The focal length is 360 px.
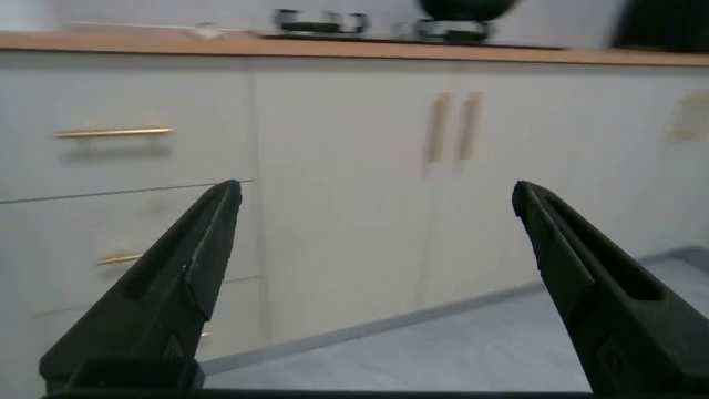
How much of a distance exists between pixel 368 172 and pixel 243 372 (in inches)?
24.13

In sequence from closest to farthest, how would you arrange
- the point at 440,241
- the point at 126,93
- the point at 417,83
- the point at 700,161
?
1. the point at 126,93
2. the point at 417,83
3. the point at 440,241
4. the point at 700,161

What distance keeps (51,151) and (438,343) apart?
1019mm

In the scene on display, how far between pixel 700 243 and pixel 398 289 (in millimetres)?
1649

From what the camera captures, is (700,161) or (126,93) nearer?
(126,93)

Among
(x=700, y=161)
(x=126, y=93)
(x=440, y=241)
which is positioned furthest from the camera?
(x=700, y=161)

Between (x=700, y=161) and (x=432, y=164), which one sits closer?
(x=432, y=164)

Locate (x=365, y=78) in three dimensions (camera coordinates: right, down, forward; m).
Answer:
(0.028, -0.244, 0.738)

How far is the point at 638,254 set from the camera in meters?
1.541

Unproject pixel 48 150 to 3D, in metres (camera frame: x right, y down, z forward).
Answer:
(-0.484, -0.076, 0.573)

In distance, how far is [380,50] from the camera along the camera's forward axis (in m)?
0.711

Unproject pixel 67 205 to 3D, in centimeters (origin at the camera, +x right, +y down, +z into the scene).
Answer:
(-49.1, 1.4, 61.9)

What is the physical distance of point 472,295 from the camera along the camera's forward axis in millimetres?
1214

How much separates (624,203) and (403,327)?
36.84 inches

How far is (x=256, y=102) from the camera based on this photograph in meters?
0.669

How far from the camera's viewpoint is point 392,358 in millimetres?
1008

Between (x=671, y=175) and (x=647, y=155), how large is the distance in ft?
0.770

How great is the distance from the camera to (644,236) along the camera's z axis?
1488 mm

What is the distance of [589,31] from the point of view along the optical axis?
1425 mm

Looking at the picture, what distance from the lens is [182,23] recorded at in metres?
1.047

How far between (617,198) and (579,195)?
21.9cm

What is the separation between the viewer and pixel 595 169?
113.5cm
